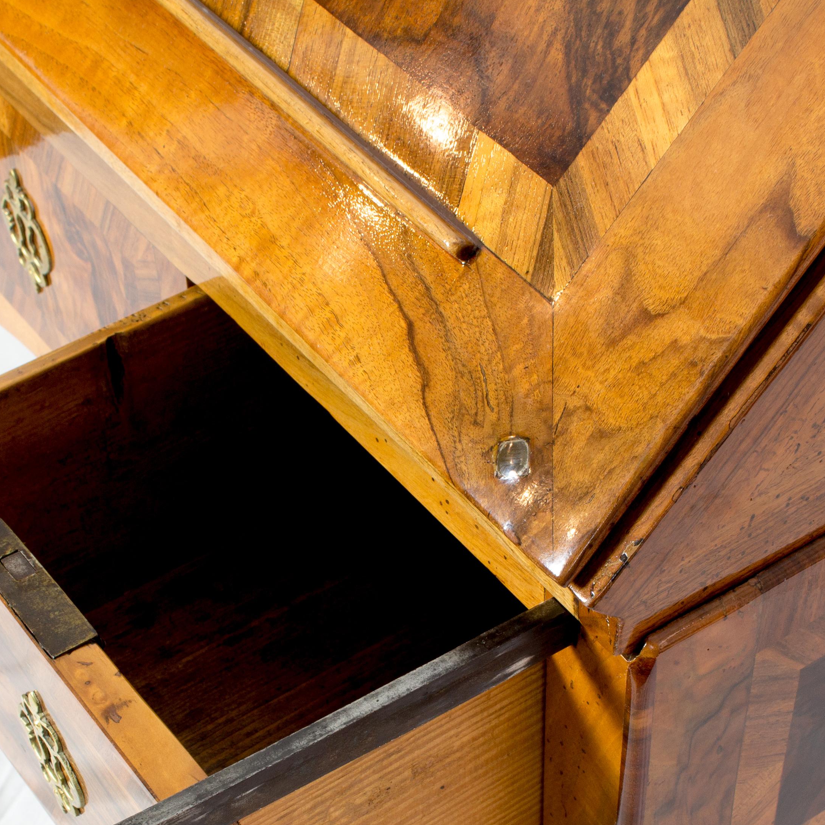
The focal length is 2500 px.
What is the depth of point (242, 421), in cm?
138.3
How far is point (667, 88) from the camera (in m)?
1.021
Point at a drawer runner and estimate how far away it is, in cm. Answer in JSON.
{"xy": [189, 811], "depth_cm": 97.8}
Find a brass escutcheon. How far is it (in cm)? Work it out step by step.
Location: (26, 229)
Opposite edges: (10, 178), (43, 286)
Span in pixels = sqrt((43 - 10)^2 + (286 - 178)^2) = 113 px
Actual span ≈ 6.2 cm
Depth = focal length * actual span / span in pixels = 2500 * 6.2 / 113 = 137.2 cm
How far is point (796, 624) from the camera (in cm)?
105.0
